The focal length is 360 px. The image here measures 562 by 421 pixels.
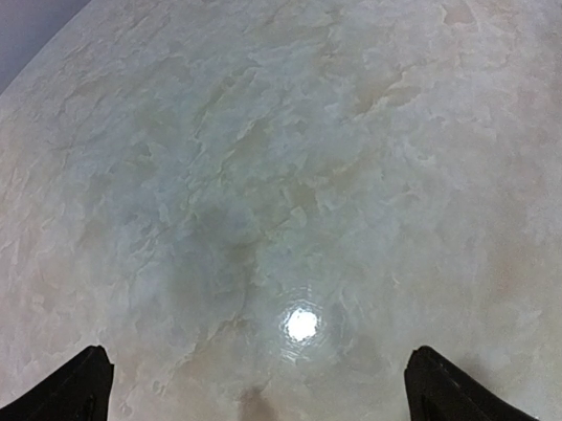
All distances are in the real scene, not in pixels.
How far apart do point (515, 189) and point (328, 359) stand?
141 millimetres

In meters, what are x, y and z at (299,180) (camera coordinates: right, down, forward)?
(0.011, -0.018, 0.213)

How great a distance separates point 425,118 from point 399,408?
0.168 meters

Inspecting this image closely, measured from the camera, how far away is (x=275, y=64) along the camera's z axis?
10.27 inches

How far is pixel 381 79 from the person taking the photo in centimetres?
23.1

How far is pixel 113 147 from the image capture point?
268 mm

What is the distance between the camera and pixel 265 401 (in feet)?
0.541

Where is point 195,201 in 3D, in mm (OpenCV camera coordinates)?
(-55, -6, 225)

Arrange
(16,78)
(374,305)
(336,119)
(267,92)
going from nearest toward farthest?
1. (374,305)
2. (336,119)
3. (267,92)
4. (16,78)

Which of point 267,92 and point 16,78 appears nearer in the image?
point 267,92

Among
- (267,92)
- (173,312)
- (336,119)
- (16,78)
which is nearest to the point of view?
(173,312)

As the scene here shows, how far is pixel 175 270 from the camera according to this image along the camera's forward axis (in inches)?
8.19

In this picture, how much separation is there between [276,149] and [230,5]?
19.4cm

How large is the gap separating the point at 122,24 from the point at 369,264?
15.37 inches

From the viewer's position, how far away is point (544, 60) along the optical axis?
0.670 feet

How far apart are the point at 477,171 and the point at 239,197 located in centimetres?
14.6

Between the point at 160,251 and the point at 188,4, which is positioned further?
the point at 188,4

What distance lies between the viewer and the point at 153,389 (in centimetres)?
17.9

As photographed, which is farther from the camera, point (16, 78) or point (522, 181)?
point (16, 78)

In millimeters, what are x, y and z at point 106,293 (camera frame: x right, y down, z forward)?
(-115, 57, 213)

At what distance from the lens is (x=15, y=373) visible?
0.201 meters

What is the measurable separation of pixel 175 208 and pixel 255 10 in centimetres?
20.7

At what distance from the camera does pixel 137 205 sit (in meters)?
0.236
